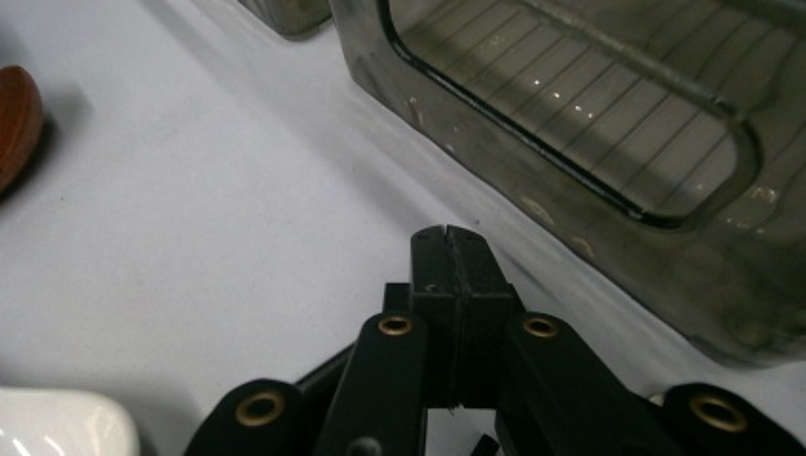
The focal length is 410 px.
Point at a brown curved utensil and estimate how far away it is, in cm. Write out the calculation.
Pixel: (21, 101)
Edge pixels: (21, 69), (21, 168)
Size in pixels = 168 - 69 = 99 px
Physical size: about 3.6 cm
Distance from the camera = focal length * physical size / size in pixels = 410 * 3.6 / 99 = 14.9 cm
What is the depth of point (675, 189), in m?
0.117
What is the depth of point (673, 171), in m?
0.120
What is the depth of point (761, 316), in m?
0.077
